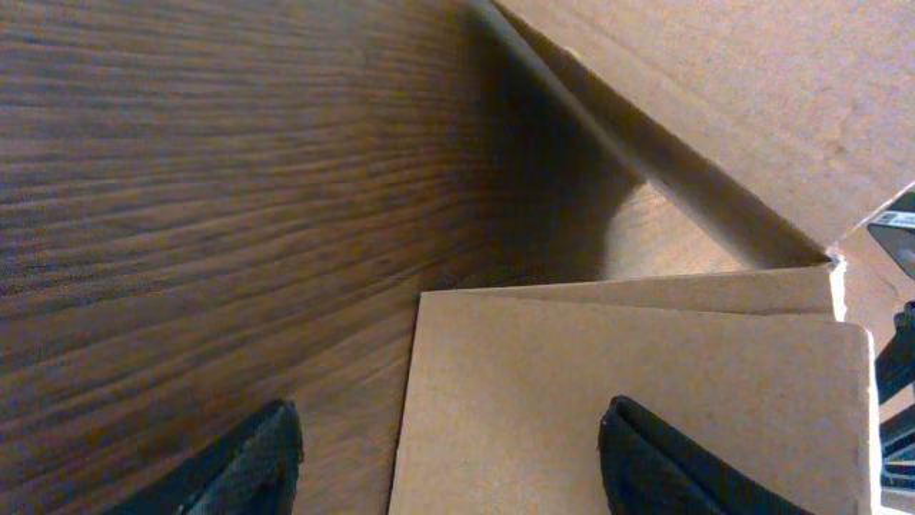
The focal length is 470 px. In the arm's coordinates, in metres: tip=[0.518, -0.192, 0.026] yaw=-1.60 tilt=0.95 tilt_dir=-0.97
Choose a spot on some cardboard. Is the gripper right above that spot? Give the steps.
Cardboard: pixel (758, 381)
Spot straight below the gripper: (344, 391)
Gap right in the picture ≈ 0.033 m
Gap up in the picture ≈ 0.011 m
Picture right, in the arm's axes = (cos(yaw), sin(yaw)) = (cos(-1.60), sin(-1.60)) = (-0.029, -1.000)
Picture up, in the arm's axes = (-sin(yaw), cos(yaw)) = (1.000, -0.029)
Move = gap right * picture right + gap up * picture up = 0.033 * (-0.029, -1.000) + 0.011 * (1.000, -0.029) = (0.010, -0.033) m
New position = tip + move = (0.518, -0.192) + (0.010, -0.033) = (0.528, -0.225) m
Distance to move = sqrt(0.010^2 + (-0.033)^2) = 0.034 m
Lined up (within 0.02 m)? 0.034 >= 0.02, so no
